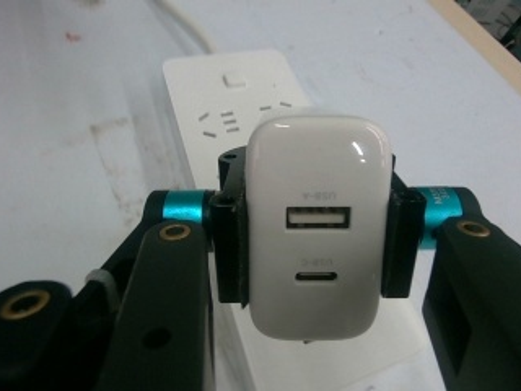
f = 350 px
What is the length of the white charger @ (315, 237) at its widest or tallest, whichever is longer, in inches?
2.4 inches
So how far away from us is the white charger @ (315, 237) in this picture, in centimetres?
9.0 centimetres
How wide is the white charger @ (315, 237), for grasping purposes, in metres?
0.034 metres
